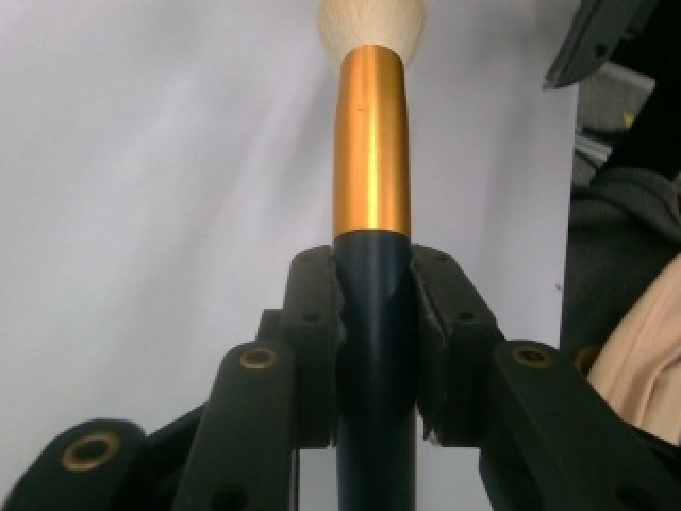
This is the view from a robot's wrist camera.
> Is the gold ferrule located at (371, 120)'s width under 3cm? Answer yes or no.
yes
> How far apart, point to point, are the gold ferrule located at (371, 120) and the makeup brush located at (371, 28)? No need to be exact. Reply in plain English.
The direct distance between the gold ferrule located at (371, 120) and the makeup brush located at (371, 28) works out to 2cm.
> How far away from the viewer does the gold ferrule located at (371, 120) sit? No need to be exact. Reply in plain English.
The depth of the gold ferrule located at (371, 120) is 9cm.
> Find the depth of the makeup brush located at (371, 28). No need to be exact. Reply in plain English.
From where the picture was taken, the makeup brush located at (371, 28) is about 10cm away.
